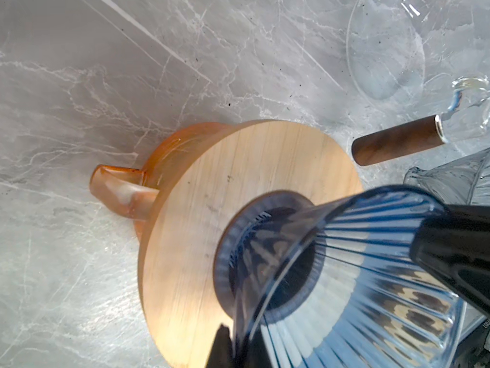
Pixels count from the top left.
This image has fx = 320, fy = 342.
1. Which vertical line of a 3x3 composition grid lies closer to the wooden handle at pixel x=402, y=139: left or right?
A: right
B: left
A
2. In the camera image, which one lacks the other on its left side: the round pale wooden collar at pixel x=258, y=158 or the wooden handle at pixel x=402, y=139?
A: the wooden handle
B: the round pale wooden collar
B
3. Someone ordered these by distance from the lens, farthest first: the round pale wooden collar at pixel x=258, y=158, then the wooden handle at pixel x=402, y=139. Is that correct or wrong?
A: correct
B: wrong
B
